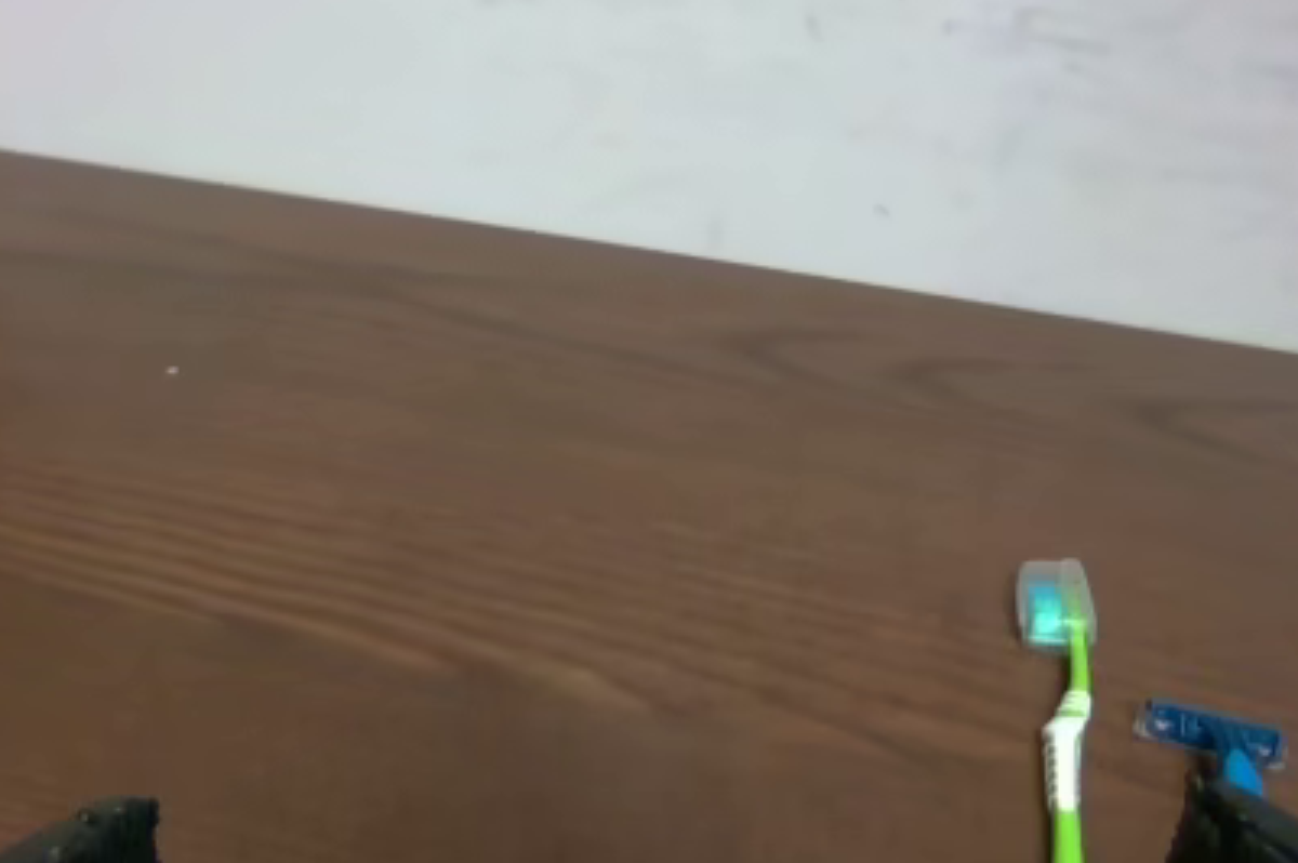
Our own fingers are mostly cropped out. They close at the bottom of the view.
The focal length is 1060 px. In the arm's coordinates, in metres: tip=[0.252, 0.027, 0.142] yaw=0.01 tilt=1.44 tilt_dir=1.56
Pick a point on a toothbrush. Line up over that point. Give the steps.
Toothbrush: pixel (1062, 780)
Where the gripper would land: below the image
Offset right in the image: about 0.137 m
Offset up in the image: about 0.139 m
Image right, in the arm's axes = (cos(yaw), sin(yaw)) = (cos(0.01), sin(0.01)) = (1.000, 0.010)
Image up, in the arm's axes = (-sin(yaw), cos(yaw)) = (-0.010, 1.000)
Move = offset right * image right + offset up * image up = 0.137 * (1.000, 0.010) + 0.139 * (-0.010, 1.000) = (0.136, 0.140) m
New position = tip + move = (0.252, 0.027) + (0.136, 0.140) = (0.388, 0.167) m
Distance to move = sqrt(0.136^2 + 0.140^2) = 0.195 m
Lined up before moving (within 0.02 m)? 0.195 >= 0.02, so no
